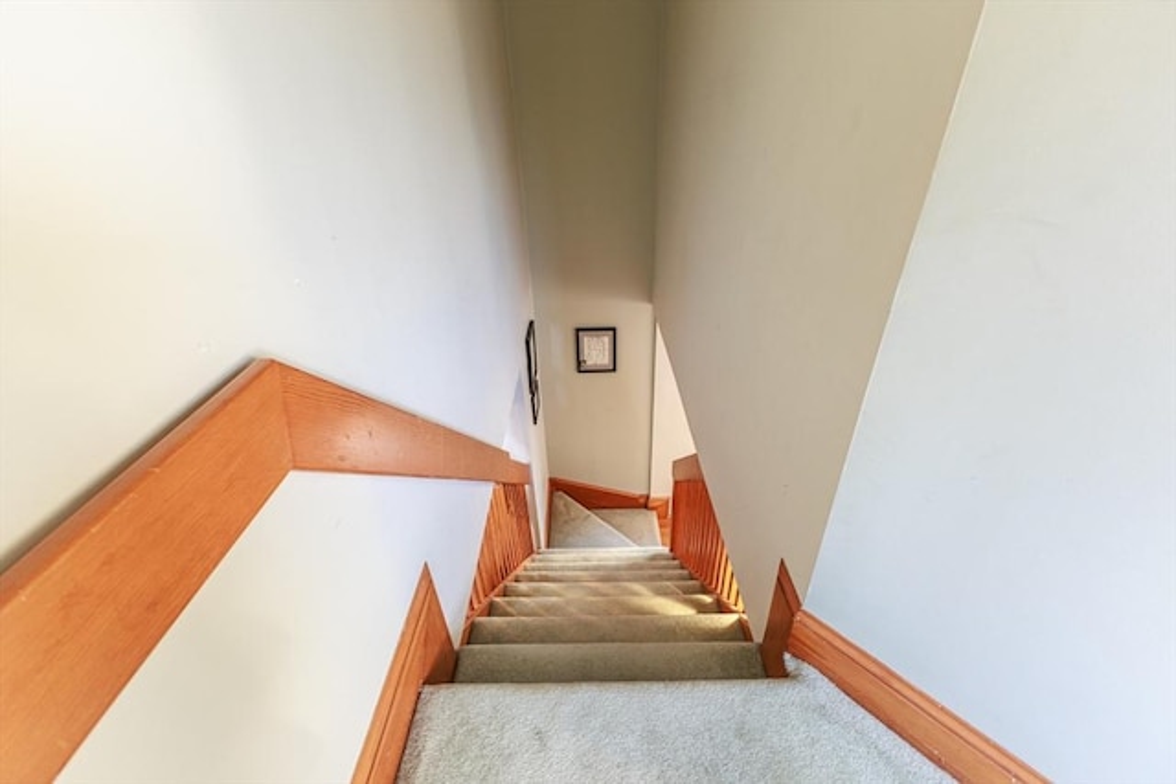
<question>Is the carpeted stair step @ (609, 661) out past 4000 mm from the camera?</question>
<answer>No</answer>
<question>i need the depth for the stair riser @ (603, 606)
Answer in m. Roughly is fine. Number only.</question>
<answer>2.31</answer>
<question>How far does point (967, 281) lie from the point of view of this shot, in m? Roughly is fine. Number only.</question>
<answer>0.90</answer>
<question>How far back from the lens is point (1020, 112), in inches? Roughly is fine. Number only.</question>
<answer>32</answer>
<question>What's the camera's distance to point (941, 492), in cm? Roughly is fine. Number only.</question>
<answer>104</answer>
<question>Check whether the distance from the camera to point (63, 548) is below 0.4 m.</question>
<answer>No</answer>
